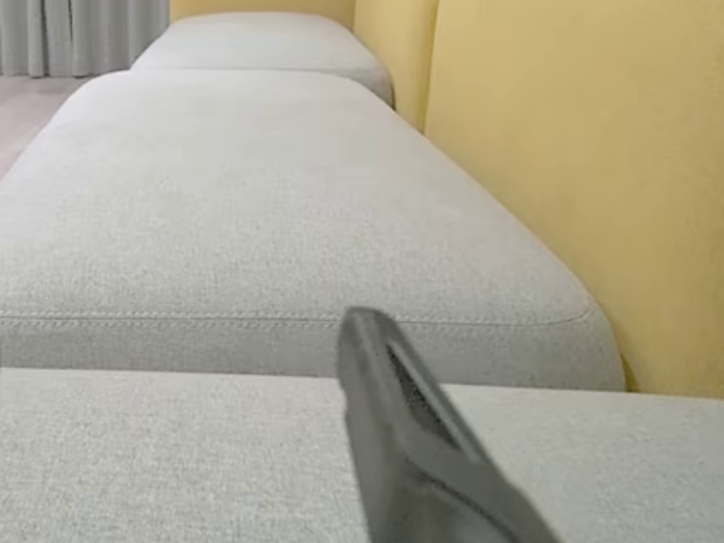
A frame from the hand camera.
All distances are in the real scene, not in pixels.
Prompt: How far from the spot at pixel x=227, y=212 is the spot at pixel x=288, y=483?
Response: 411 millimetres

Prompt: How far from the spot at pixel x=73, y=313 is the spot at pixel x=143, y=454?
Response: 276 millimetres

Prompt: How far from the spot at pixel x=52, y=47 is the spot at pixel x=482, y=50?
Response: 2756 millimetres

